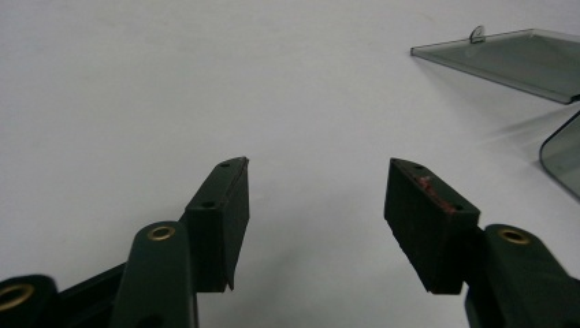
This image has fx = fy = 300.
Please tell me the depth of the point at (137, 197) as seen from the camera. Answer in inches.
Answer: 5.3 inches
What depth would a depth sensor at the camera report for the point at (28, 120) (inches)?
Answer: 6.0 inches
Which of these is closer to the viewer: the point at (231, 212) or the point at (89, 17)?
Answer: The point at (231, 212)
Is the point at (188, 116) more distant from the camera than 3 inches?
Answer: Yes
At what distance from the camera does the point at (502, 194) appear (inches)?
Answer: 6.7 inches
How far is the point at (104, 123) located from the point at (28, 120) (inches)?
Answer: 1.4 inches
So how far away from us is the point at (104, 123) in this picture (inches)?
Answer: 6.3 inches
